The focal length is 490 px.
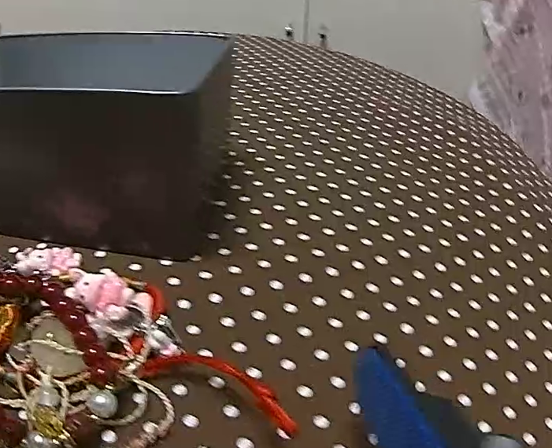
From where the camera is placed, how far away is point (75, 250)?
184 millimetres

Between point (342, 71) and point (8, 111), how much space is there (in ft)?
1.042

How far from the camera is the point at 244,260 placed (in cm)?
19.0

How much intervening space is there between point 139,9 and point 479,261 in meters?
0.949

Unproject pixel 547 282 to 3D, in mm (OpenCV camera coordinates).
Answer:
(125, 26, 195)

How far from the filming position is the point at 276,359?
0.499 ft

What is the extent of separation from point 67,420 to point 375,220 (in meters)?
0.157

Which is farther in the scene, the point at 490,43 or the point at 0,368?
the point at 490,43

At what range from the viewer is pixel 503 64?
93.2 centimetres

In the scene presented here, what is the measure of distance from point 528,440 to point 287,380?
0.084 meters

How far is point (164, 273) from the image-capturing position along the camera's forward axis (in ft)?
0.587

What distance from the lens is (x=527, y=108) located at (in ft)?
2.968

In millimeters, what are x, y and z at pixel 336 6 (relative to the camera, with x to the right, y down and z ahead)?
(141, -444, 934)

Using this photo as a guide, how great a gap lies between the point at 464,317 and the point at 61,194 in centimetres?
16.2

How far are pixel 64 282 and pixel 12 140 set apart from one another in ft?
0.189

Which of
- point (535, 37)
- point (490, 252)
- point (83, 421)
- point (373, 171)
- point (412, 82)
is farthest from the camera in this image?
point (535, 37)

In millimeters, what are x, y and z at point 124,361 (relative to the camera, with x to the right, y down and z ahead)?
(-44, 41, 135)

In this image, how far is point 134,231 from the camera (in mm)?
179

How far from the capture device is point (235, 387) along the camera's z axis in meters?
0.141

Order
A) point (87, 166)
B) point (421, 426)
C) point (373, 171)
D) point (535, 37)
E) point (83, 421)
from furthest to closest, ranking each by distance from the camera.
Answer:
point (535, 37), point (373, 171), point (87, 166), point (83, 421), point (421, 426)

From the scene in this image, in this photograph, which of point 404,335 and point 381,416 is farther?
point 404,335

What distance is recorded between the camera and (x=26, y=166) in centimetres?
16.5
